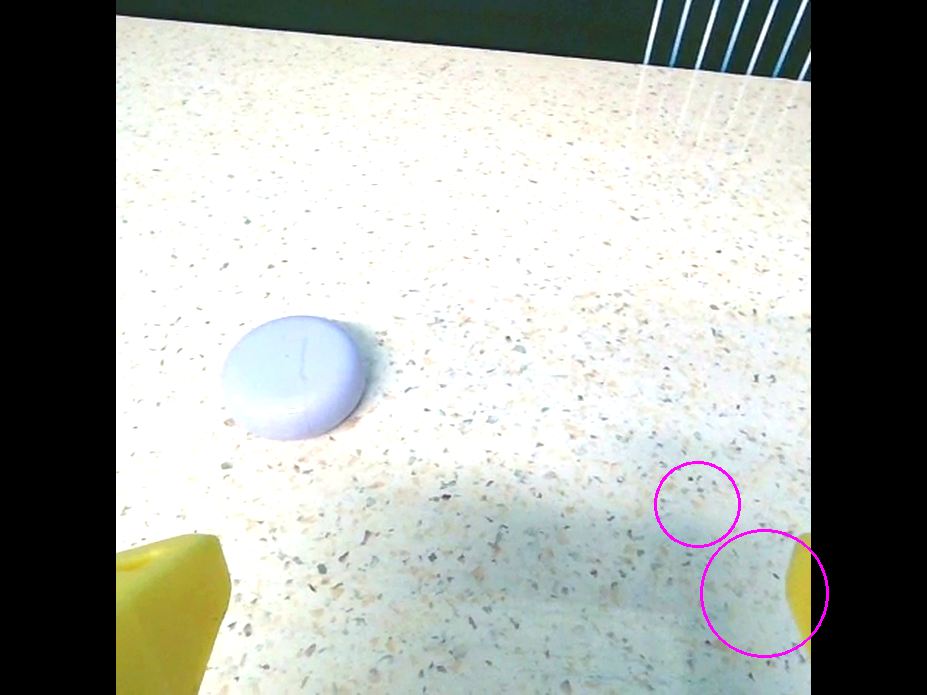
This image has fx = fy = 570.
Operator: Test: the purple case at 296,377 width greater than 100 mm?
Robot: no
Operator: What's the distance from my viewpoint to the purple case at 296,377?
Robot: 189 mm
